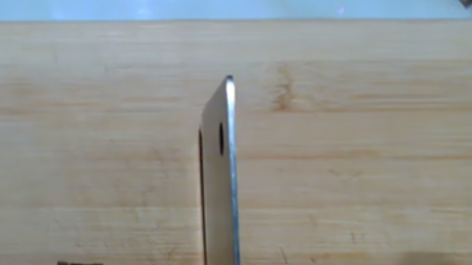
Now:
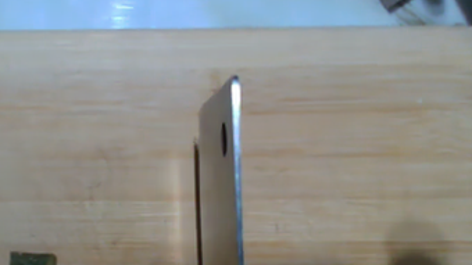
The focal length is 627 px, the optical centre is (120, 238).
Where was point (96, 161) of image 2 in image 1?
[150, 163]
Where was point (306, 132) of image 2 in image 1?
[383, 131]
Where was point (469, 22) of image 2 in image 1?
out of view
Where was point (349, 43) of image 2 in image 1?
[429, 35]
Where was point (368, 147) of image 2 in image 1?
[452, 149]
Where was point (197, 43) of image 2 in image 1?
[263, 34]
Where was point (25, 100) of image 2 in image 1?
[73, 96]
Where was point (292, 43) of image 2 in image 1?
[367, 34]
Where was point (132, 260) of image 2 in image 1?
out of view
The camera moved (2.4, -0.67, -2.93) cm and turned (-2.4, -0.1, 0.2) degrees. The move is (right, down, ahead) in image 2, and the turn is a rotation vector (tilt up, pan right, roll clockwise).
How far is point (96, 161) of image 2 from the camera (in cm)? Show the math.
Same point in image 1: (150, 163)
Lens distortion: small
With the camera's turn undone = (150, 163) rotated by (2.4, 0.1, -0.2) degrees = (151, 136)
Disparity in x = 151 - 96 = 55 px
Pixels from centre = 151 - 120 = 31 px
Depth = (focal length * move right - pixels from centre * move ahead) / disparity = (627 * 2.4 - 31 * (-2.93)) / 55 = (1504.8 - (-90.83)) / 55 = 1595.63 / 55 = 29.0 cm
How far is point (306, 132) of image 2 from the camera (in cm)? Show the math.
Same point in image 1: (383, 131)
Lens distortion: small
With the camera's turn undone = (383, 131) rotated by (2.4, 0.1, -0.2) degrees = (386, 103)
Disparity in x = 386 - 306 = 80 px
Pixels from centre = 386 - 120 = 266 px
Depth = (focal length * move right - pixels from centre * move ahead) / disparity = (627 * 2.4 - 266 * (-2.93)) / 80 = (1504.8 - (-779.38)) / 80 = 2284.18 / 80 = 28.6 cm
